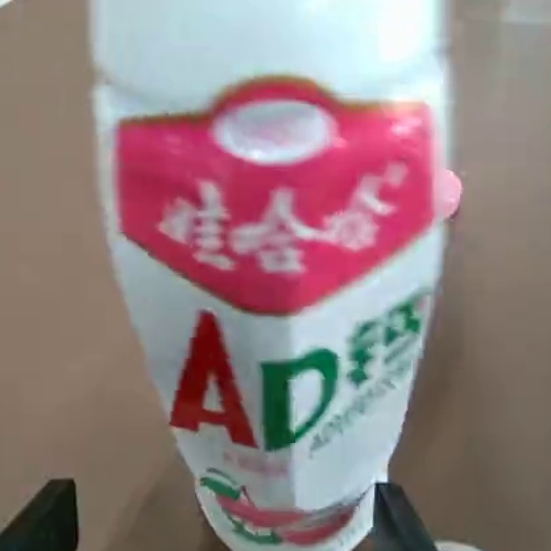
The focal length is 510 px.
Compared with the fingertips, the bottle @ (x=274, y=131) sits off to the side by 1.2cm to the right.
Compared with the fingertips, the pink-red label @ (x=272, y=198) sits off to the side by 1.2cm to the right.
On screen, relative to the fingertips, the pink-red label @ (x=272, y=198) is higher.
